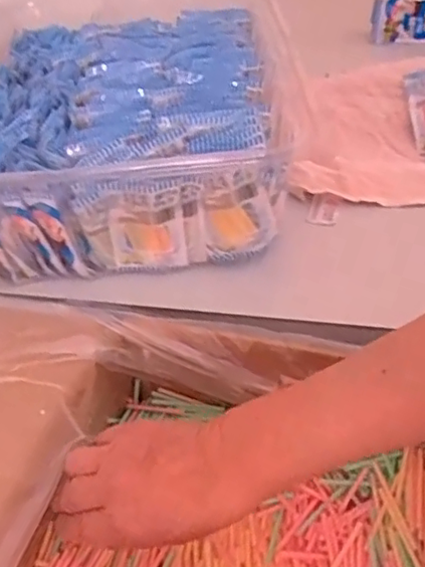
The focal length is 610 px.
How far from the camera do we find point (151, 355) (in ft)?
1.62

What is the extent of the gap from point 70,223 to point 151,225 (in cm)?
7.4

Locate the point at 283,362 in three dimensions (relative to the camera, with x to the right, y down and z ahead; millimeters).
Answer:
(54, 60, 471)

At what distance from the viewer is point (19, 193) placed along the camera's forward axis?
48.9cm

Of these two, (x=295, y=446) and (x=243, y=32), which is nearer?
(x=295, y=446)

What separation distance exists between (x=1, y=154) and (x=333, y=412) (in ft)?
1.22

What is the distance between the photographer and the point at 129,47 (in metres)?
0.71

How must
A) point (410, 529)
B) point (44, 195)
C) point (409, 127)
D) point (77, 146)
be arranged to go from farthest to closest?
point (409, 127) → point (77, 146) → point (44, 195) → point (410, 529)

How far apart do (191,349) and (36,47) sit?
457mm

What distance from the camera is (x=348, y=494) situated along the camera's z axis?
1.520ft

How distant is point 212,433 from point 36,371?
15.2cm

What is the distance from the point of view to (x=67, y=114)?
58.4 cm

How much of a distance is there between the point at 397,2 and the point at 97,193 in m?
0.64

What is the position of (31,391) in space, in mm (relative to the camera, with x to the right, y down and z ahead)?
(-131, 78, 439)

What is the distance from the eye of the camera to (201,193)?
0.50 metres

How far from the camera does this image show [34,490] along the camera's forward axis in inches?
15.21

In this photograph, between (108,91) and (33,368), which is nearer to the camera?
(33,368)

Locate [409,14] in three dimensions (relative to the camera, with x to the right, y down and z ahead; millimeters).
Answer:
(291, -398, 903)

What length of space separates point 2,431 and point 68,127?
0.971ft

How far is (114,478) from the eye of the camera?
1.229 ft

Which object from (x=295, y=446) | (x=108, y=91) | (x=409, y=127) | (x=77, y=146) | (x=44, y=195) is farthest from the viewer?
(x=409, y=127)

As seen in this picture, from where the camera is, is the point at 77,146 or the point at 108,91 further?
the point at 108,91

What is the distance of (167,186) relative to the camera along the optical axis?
492 millimetres
